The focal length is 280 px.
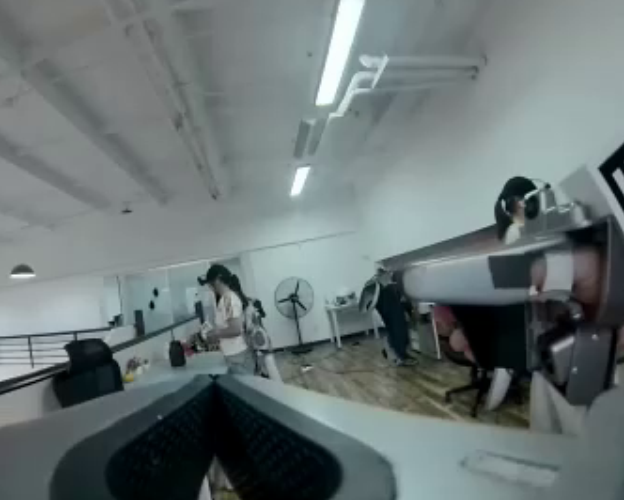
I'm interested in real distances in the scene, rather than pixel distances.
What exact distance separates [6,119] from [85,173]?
1892mm

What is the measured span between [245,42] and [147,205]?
4525 mm

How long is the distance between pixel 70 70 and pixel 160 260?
428.6 cm

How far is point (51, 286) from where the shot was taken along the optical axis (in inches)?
177.25

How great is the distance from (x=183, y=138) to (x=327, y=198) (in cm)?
361.5

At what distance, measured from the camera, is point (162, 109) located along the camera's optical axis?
9.577 ft

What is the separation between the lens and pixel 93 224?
199.50 inches

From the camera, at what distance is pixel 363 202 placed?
596.5 cm

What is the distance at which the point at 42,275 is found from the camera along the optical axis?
4439 millimetres

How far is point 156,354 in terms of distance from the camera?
94.90 inches

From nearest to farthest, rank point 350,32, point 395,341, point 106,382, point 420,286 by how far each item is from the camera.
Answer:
point 420,286 < point 106,382 < point 350,32 < point 395,341

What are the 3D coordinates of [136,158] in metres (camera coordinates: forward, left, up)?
(3.778, 2.728, 1.497)

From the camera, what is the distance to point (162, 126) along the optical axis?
3243mm

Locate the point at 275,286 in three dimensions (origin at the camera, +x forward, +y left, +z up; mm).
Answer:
(5872, 737, -766)

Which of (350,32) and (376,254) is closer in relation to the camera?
(350,32)

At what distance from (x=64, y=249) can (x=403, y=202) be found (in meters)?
7.000

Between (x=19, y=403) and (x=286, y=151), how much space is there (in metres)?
4.792

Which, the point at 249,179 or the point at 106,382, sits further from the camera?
the point at 249,179

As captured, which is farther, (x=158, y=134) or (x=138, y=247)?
(x=138, y=247)

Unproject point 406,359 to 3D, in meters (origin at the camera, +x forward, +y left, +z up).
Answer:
(3.944, -1.356, -1.494)

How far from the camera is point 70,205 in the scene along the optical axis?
14.306 feet

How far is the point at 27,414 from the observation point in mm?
739

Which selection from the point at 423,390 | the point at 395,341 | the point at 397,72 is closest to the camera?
the point at 397,72
